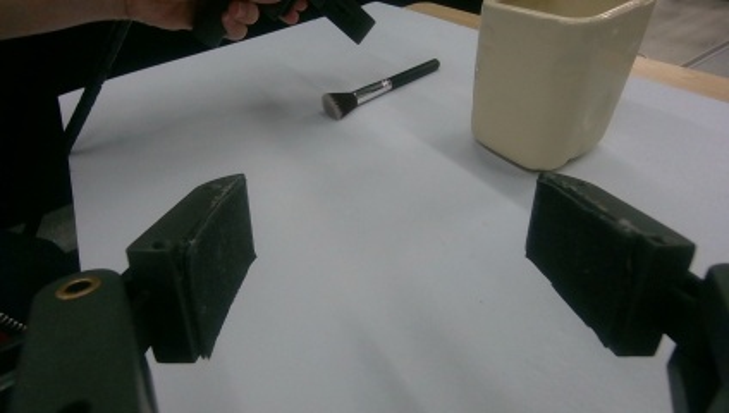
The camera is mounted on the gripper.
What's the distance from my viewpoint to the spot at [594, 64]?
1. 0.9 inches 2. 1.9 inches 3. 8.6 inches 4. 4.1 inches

3. 8.6 inches

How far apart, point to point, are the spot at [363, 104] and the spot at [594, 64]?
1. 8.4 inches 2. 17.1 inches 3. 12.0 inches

1. 8.4 inches

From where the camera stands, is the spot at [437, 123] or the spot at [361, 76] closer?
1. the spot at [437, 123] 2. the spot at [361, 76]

1. the spot at [437, 123]

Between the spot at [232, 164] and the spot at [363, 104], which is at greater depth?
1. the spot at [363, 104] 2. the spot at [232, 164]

1. the spot at [363, 104]

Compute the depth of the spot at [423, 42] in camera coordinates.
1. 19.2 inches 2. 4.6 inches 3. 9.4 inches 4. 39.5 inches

1. 19.2 inches

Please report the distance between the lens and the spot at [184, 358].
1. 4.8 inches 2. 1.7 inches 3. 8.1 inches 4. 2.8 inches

4. 2.8 inches

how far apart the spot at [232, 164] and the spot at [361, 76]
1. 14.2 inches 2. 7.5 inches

2. 7.5 inches

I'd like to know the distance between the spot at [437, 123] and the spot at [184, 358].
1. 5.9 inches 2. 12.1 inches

2. 12.1 inches

